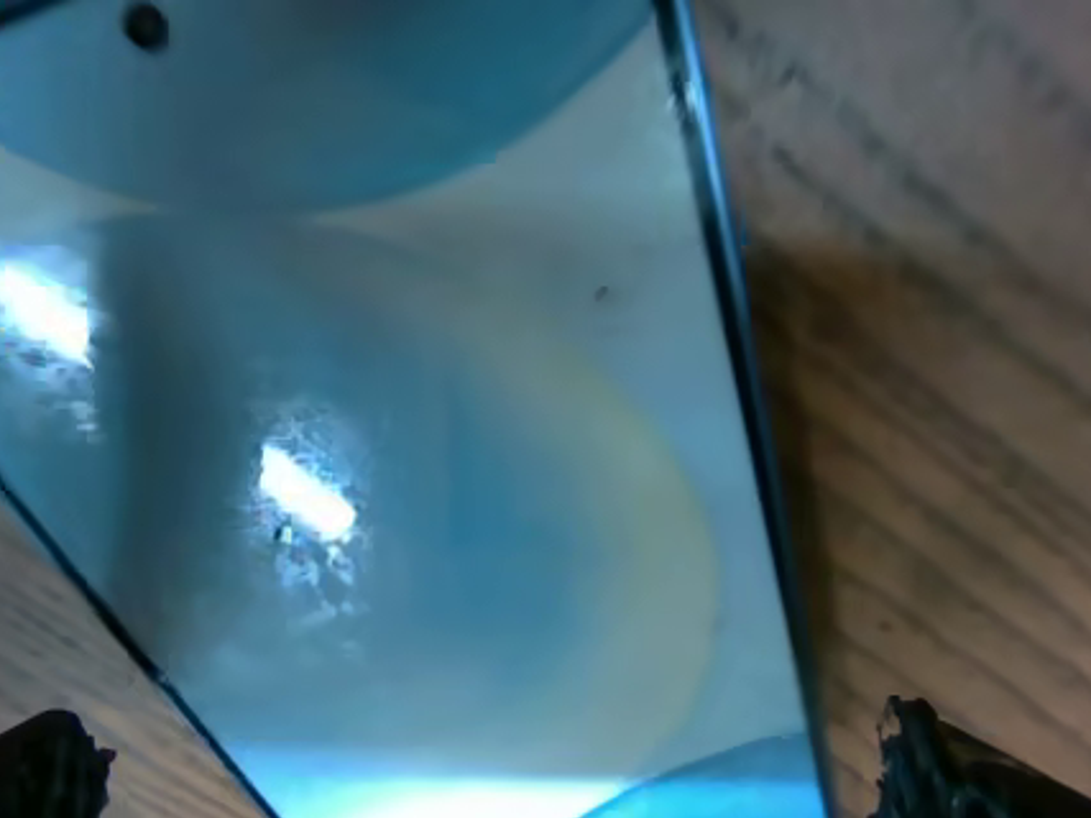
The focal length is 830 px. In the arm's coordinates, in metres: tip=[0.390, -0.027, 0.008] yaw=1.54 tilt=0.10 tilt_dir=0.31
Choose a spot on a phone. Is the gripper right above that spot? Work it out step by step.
Phone: at (277, 256)
Spot straight below the gripper: (487, 694)
Error right in the picture: about -0.019 m
Error up in the picture: about 0.055 m
Picture right, in the arm's axes = (cos(yaw), sin(yaw)) = (cos(1.54), sin(1.54)) = (0.031, 1.000)
Picture up, in the arm's axes = (-sin(yaw), cos(yaw)) = (-1.000, 0.031)
Move = error right * picture right + error up * picture up = -0.019 * (0.031, 1.000) + 0.055 * (-1.000, 0.031) = (-0.056, -0.017) m
Target = tip + move = (0.390, -0.027) + (-0.056, -0.017) = (0.334, -0.044) m
Length of the move = sqrt((-0.056)^2 + (-0.017)^2) = 0.059 m
Lined up (within 0.02 m)? 0.059 >= 0.02, so no
